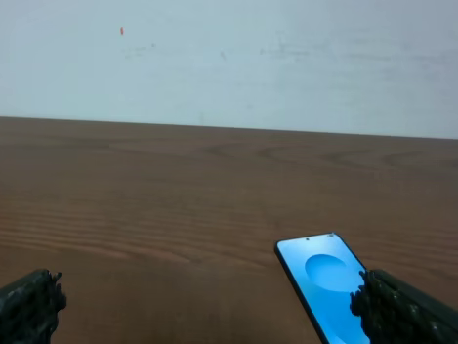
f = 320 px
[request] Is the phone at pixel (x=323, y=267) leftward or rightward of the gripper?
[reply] Right.
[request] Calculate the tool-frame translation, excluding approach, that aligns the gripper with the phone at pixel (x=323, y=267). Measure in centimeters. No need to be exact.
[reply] 12 centimeters to the right, then 14 centimeters down.
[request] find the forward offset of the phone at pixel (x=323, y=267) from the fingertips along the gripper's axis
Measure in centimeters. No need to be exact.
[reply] 17 centimeters.
